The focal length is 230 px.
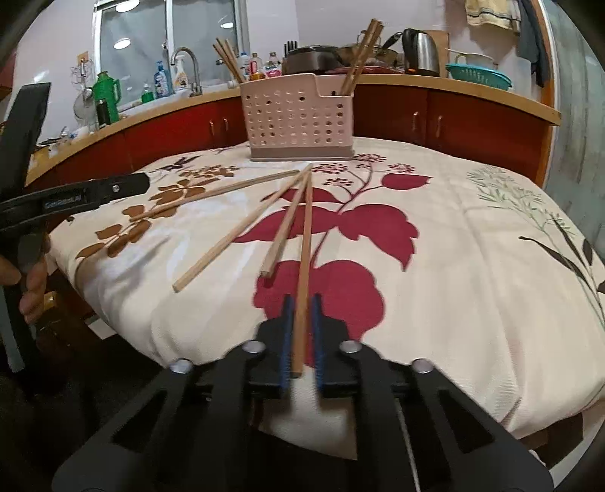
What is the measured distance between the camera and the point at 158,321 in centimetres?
12.6

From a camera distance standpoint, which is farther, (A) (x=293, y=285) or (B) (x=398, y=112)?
(B) (x=398, y=112)

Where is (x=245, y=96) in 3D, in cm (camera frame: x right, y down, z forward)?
(-9.7, -25.1, 33.1)

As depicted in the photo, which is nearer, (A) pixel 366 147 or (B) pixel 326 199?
(B) pixel 326 199

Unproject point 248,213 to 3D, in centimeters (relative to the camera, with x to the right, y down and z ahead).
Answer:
(-5.5, -3.1, 23.2)

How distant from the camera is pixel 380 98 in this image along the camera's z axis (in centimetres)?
65.5

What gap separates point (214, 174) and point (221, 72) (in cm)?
144.7

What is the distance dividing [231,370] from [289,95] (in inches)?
14.39

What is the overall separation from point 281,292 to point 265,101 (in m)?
0.323

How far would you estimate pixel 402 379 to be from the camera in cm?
6.5

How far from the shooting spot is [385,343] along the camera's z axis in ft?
0.356

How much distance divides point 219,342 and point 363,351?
0.263ft

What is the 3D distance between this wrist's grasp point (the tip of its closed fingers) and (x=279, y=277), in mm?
34

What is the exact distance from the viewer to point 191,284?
155mm

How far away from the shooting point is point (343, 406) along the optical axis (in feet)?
0.277

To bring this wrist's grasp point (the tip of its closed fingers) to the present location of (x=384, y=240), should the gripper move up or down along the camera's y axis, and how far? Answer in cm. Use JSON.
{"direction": "up", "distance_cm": 4.0}

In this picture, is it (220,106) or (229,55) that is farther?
(220,106)

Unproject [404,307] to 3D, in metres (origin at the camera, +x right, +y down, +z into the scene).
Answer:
(0.060, 0.038, 0.126)

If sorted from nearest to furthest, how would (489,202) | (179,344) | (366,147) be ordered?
(179,344)
(489,202)
(366,147)

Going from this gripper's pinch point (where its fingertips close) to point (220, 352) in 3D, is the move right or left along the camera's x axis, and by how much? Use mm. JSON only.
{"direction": "left", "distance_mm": 45}

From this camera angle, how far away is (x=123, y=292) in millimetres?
149

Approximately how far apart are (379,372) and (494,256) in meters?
0.162

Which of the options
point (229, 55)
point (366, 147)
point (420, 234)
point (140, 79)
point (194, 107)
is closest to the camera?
point (420, 234)

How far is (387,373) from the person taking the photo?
64 millimetres

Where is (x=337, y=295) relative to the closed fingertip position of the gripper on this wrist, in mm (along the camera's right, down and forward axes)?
(20, -5, 10)

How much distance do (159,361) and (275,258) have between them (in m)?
0.114

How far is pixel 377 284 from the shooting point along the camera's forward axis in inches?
5.64
